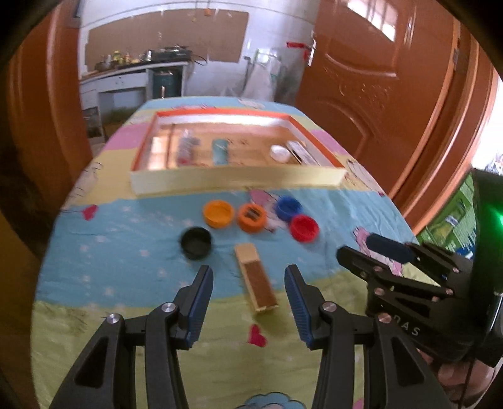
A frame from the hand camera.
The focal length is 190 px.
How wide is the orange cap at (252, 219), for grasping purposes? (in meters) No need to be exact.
0.03 m.
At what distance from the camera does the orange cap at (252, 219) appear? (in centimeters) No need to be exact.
19 cm.
